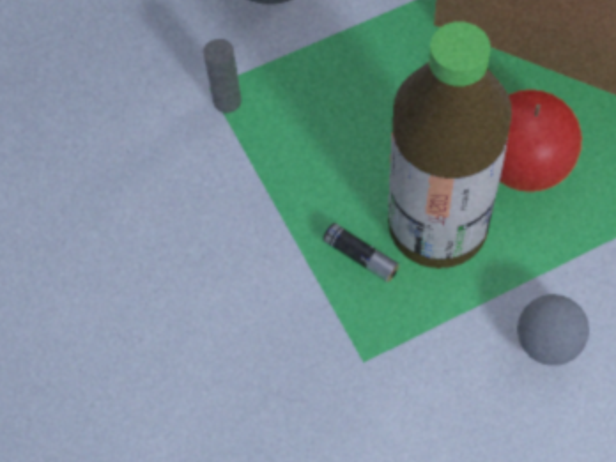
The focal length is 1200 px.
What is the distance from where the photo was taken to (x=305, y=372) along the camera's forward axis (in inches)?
28.67

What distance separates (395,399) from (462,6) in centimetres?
27.3

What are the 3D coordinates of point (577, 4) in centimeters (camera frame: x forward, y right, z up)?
(75.3, 17.0, 14.3)

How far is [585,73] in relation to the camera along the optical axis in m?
0.807

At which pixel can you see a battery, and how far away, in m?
(360, 252), 0.748 m

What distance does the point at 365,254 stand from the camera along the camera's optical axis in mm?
747

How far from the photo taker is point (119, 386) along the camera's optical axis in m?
0.729

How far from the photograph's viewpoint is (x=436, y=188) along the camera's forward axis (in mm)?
667

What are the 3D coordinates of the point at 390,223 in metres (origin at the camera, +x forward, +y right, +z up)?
(0.755, 0.052, 0.004)

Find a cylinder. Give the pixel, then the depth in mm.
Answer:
(222, 75), 777 mm

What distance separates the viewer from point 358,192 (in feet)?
2.572

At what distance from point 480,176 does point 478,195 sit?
0.023 meters

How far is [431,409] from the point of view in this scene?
0.714 m

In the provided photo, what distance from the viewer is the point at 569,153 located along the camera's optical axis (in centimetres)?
73.8
